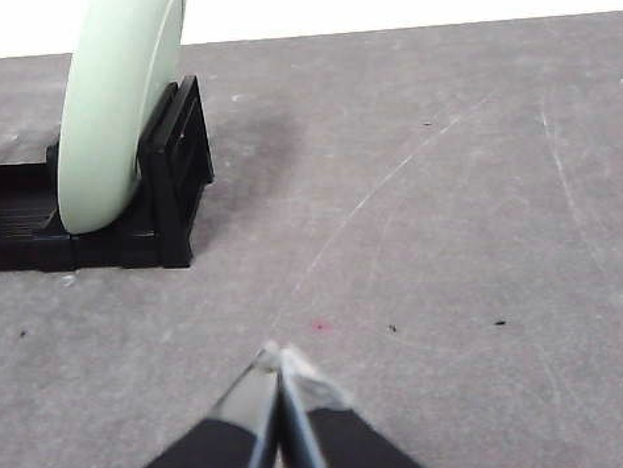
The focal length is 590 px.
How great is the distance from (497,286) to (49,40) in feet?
2.12

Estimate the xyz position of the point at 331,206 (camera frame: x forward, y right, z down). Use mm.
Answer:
(401, 13, -19)

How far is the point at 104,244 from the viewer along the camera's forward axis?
35.0cm

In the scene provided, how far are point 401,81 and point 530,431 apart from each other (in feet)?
1.33

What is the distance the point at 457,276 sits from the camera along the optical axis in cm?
33.2

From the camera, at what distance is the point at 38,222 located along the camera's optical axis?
39.9cm

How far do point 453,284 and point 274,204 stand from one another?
13.9 centimetres

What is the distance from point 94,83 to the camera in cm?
26.3

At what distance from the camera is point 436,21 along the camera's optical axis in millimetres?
727

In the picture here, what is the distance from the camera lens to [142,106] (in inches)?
11.76

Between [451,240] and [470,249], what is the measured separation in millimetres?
14

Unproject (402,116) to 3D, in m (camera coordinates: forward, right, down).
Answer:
(0.514, 0.077, -0.100)

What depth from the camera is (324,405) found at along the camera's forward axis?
3.97 inches

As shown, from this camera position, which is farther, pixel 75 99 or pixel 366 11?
pixel 366 11

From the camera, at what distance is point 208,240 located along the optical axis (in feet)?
1.24

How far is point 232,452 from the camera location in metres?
0.08

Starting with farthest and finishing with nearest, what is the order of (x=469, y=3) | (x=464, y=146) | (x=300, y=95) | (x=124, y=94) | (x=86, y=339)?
(x=469, y=3)
(x=300, y=95)
(x=464, y=146)
(x=86, y=339)
(x=124, y=94)

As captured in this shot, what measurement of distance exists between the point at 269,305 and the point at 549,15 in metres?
0.58

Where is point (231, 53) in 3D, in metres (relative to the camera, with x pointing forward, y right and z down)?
(0.693, -0.094, -0.210)

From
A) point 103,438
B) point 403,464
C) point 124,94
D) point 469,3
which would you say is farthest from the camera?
point 469,3

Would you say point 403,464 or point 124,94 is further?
point 124,94

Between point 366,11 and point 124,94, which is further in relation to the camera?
point 366,11

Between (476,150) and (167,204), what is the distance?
0.786ft
